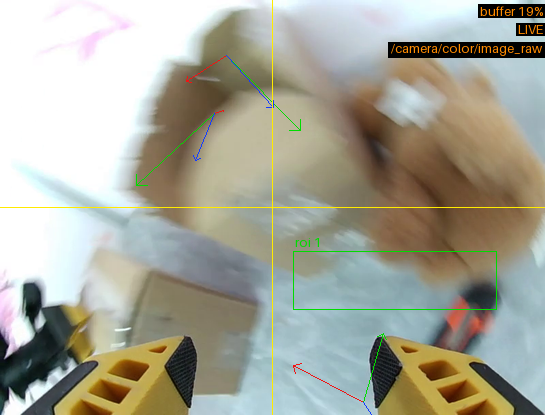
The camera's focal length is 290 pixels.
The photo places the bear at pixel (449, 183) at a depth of 16.9 cm.
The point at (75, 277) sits 64.0 cm from the camera.
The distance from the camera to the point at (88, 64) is 38.8 cm.
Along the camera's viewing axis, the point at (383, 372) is 7.8 cm out.
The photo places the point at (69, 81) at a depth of 40.8 cm.
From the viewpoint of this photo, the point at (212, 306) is 29.0 cm away.
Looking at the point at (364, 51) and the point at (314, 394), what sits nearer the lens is the point at (314, 394).
